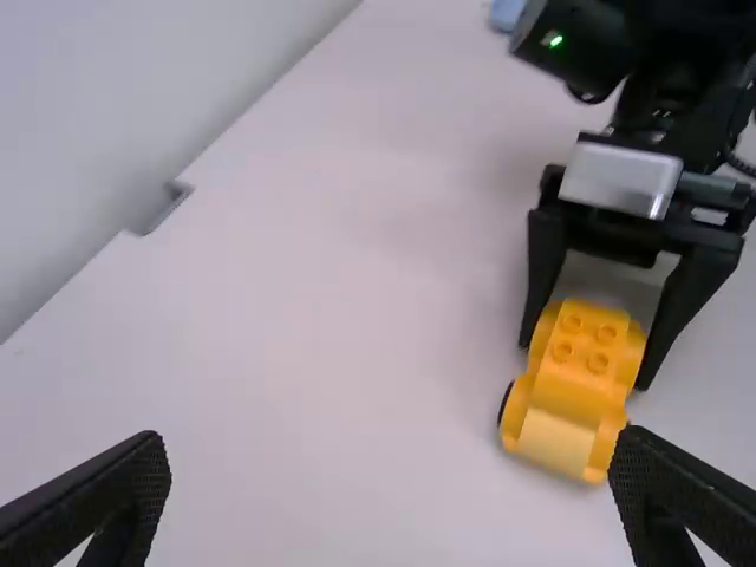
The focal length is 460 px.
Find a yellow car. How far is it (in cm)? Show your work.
Pixel: (573, 390)
Endpoints: (544, 467), (605, 307)
Apparent size = √((605 − 544)² + (467 − 307)²) = 171 px
Physical size ≈ 8.8 cm
Distance from the camera = focal length × physical size / apparent size = 460 × 8.8 / 171 = 23.7 cm
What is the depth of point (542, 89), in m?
0.432
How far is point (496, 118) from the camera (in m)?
0.415
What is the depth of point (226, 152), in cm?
44.7
